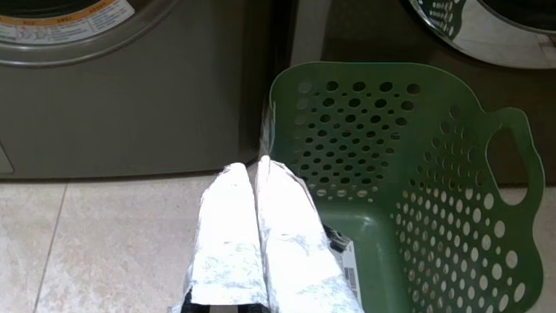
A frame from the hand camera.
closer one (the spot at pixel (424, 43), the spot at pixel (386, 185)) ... The spot at pixel (424, 43).
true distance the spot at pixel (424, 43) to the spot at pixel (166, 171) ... 0.495 m.
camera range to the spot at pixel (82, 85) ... 0.730 m.
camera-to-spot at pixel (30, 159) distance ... 0.837 m.
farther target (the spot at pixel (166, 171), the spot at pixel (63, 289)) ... The spot at pixel (166, 171).
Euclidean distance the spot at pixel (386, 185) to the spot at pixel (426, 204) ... 0.103 m.
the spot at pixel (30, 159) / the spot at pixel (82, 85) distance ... 0.218 m.
